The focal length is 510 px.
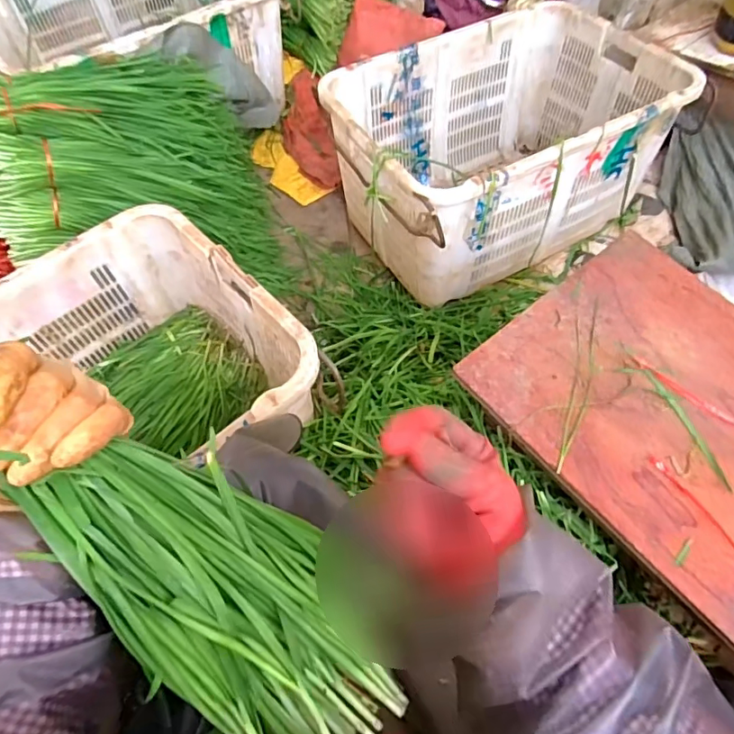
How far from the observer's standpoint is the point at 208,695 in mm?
304

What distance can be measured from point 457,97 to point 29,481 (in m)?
1.349

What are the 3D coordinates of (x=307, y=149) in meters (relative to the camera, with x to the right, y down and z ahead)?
(-0.170, -0.619, 1.460)

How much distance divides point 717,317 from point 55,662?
81.6 cm

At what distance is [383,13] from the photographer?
1470 millimetres

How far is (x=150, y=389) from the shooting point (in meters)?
0.955

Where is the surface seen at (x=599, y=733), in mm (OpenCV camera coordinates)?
(119, 188, 261)

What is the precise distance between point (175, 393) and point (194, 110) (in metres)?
0.564

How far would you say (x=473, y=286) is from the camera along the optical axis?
3.802ft

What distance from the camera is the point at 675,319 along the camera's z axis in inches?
27.28

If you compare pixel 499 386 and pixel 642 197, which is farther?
pixel 642 197

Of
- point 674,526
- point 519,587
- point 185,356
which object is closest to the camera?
point 519,587

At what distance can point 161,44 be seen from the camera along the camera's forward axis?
3.635 ft

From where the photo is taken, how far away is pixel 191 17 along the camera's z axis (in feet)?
3.733

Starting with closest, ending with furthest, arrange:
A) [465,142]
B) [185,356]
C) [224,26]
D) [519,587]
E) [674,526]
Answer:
1. [519,587]
2. [674,526]
3. [185,356]
4. [224,26]
5. [465,142]

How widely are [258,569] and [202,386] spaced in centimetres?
68.0

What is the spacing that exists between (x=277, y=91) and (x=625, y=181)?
970 mm

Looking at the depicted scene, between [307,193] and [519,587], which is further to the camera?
[307,193]

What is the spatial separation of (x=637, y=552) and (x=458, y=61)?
3.774 feet

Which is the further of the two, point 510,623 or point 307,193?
point 307,193

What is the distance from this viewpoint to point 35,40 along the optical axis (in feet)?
4.460

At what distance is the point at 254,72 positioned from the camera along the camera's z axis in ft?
4.432

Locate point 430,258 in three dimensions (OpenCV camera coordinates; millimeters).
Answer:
(127, -217, 1018)
